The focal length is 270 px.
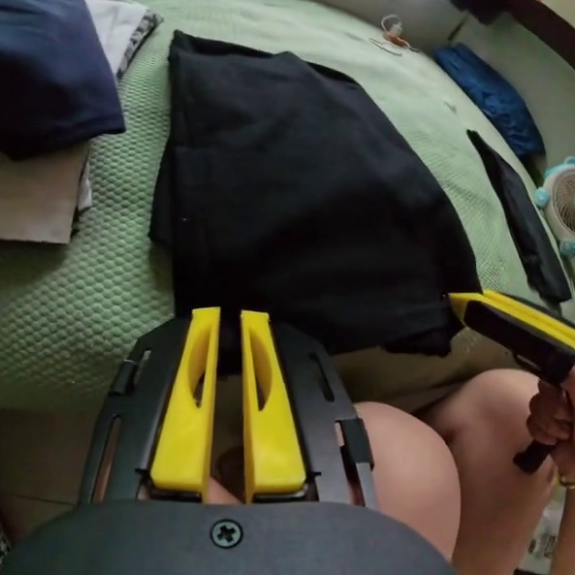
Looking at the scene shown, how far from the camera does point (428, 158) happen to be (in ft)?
1.26

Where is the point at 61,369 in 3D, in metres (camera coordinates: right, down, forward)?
(-0.160, 0.055, 0.141)

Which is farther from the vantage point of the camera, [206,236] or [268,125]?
[268,125]

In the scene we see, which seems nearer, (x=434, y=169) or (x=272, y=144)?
(x=272, y=144)

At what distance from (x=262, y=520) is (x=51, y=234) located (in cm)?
20.6

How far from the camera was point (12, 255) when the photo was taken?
5.17 inches

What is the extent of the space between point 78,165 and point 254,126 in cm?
15.4

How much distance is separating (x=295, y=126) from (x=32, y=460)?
2.664ft

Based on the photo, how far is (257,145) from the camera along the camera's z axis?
8.83 inches

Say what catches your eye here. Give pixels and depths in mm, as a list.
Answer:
- black t-shirt (296,185): 221 mm
- green bed (53,311): 142 mm

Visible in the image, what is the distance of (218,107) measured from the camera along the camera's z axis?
22.2 cm

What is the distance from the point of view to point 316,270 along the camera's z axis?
222mm

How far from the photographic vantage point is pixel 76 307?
15.0 centimetres

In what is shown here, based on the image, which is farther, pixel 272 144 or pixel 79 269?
pixel 272 144

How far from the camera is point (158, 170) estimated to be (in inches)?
8.27

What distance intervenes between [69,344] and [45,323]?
0.081 feet

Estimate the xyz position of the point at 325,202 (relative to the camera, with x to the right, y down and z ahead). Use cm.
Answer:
(3.2, -7.0, 22.1)

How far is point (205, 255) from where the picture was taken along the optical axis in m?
0.18
